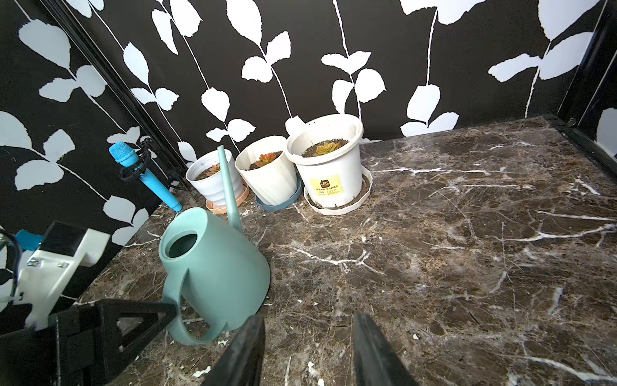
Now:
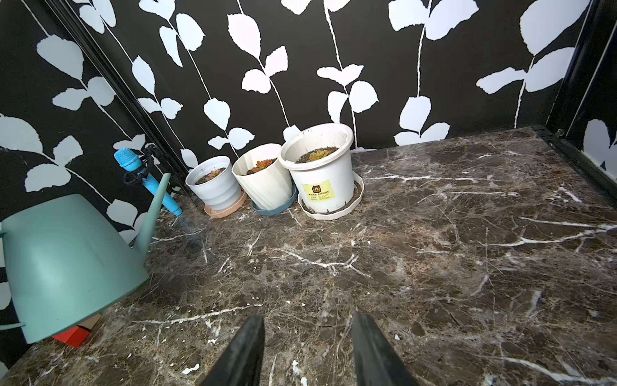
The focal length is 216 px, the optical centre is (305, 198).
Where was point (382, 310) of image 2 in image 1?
[399, 308]
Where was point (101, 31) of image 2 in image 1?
[88, 15]
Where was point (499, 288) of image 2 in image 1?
[518, 285]
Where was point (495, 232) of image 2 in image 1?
[511, 227]
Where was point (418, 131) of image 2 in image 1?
[426, 121]
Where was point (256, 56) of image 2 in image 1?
[257, 42]
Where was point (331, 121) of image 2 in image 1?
[335, 111]
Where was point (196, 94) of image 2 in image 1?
[193, 84]
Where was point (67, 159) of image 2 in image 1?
[59, 154]
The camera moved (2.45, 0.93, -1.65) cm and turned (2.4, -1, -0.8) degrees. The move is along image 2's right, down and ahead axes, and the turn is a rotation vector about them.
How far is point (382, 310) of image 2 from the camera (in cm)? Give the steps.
Same point in image 1: (399, 308)
Lens distortion: small, but non-square pixels can throw off triangulation
Depth by eye ~ 32.7 cm
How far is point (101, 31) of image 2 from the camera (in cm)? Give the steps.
Same point in image 1: (88, 15)
Lens distortion: small, but non-square pixels can throw off triangulation
Depth by eye ~ 64.4 cm
